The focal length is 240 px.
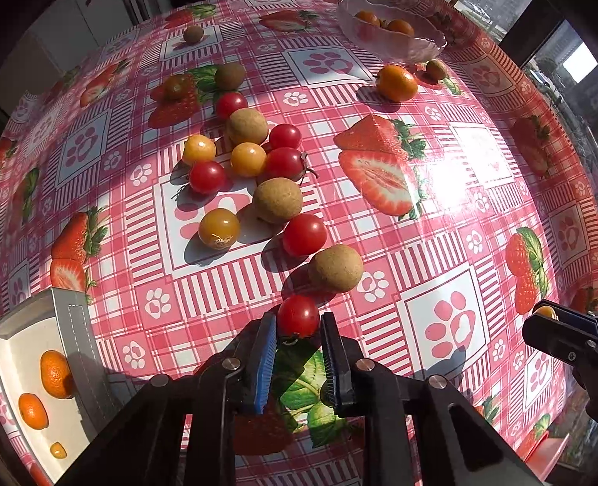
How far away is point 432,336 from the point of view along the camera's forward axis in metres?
0.130

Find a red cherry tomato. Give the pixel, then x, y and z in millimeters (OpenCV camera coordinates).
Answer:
[298,315], at (0, 36, 113)

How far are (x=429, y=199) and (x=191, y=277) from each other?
0.557ft

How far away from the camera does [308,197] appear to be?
147 millimetres

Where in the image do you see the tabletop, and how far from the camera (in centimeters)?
(432,234), 14.7 centimeters

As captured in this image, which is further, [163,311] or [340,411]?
[163,311]

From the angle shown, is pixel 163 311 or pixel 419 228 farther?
pixel 419 228

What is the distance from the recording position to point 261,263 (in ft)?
0.445

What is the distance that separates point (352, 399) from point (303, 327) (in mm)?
54

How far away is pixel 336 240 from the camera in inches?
5.60

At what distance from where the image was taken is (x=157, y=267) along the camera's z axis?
0.130m

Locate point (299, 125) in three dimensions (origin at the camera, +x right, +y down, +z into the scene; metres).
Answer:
(0.000, -0.087, 0.160)

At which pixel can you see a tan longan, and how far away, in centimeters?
(335, 263), 11.5 centimeters

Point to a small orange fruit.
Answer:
[58, 450]

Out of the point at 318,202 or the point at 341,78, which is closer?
the point at 318,202

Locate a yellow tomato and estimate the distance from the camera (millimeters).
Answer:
[219,229], 118 millimeters

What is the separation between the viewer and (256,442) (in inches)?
4.25

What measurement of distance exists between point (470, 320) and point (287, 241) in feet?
0.470

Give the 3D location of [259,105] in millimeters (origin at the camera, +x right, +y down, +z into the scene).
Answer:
(-31, -109, 164)

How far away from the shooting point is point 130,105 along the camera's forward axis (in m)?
0.160

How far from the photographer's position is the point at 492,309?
13.9cm

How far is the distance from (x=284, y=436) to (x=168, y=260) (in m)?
0.132
